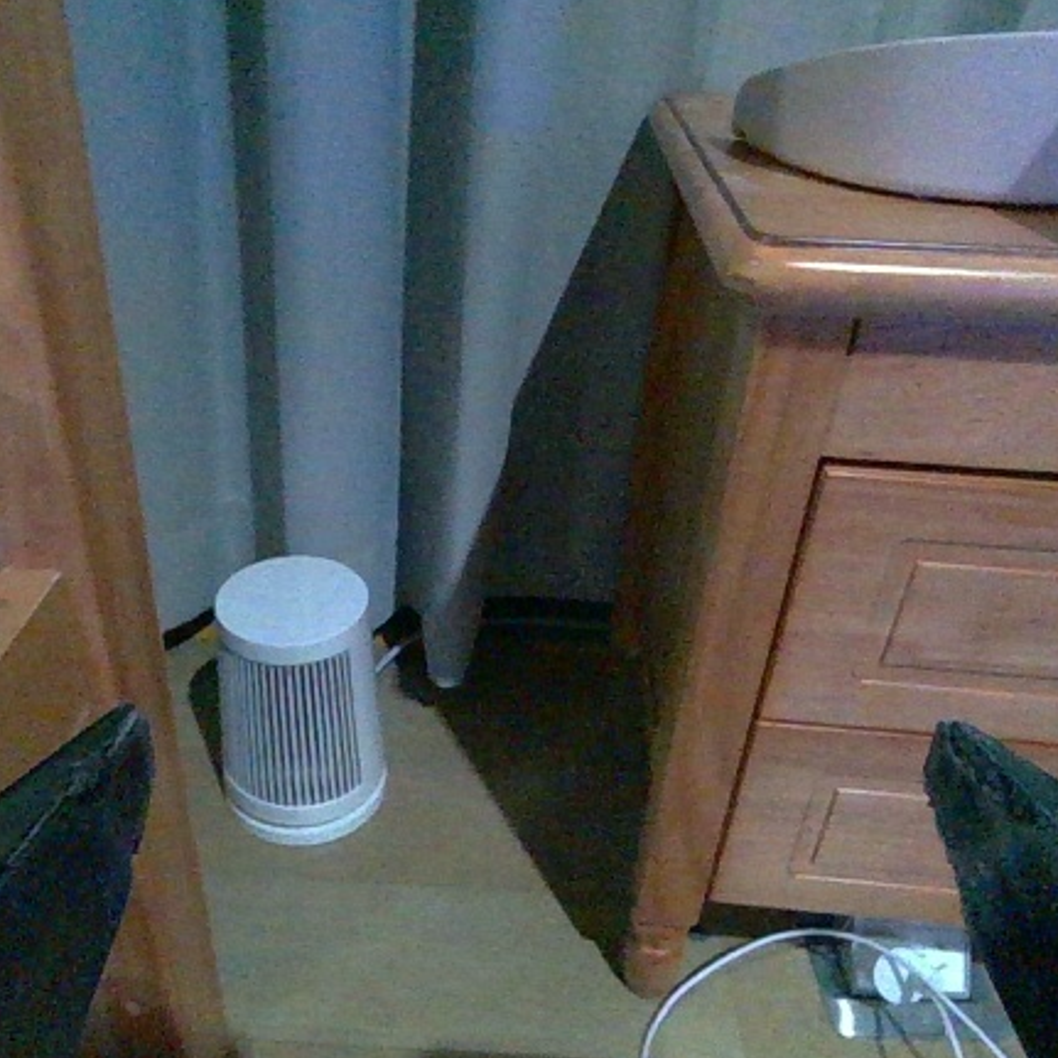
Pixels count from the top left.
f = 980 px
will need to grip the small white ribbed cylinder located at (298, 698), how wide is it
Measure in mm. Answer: about 120 millimeters
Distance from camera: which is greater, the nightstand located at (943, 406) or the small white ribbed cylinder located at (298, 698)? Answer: the small white ribbed cylinder
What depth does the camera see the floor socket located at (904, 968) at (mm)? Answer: about 650 millimeters
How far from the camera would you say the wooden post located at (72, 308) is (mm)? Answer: about 333 millimeters
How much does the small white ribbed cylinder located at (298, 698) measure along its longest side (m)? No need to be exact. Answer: about 0.23 meters
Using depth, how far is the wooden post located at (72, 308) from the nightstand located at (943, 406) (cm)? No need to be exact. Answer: about 33 centimeters
